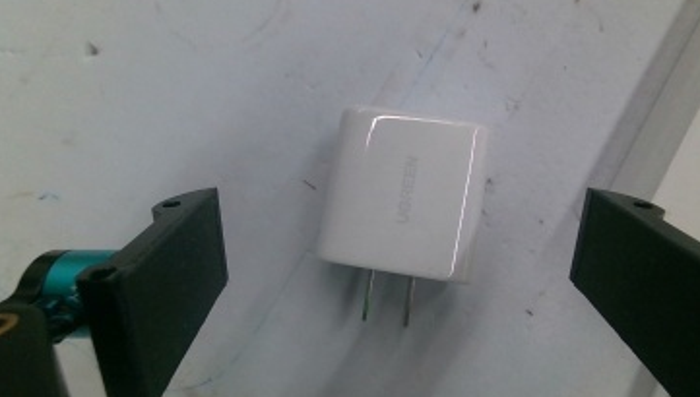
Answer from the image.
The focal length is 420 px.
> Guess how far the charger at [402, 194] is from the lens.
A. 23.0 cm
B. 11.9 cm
B. 11.9 cm
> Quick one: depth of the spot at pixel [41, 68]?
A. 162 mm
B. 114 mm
A. 162 mm
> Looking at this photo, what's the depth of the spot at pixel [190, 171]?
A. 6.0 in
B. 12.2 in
A. 6.0 in
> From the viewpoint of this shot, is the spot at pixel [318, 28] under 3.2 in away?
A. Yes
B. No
B. No
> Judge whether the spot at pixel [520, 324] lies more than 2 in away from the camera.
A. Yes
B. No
A. Yes
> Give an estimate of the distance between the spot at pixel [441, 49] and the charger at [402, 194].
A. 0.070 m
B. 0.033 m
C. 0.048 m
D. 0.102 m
A. 0.070 m
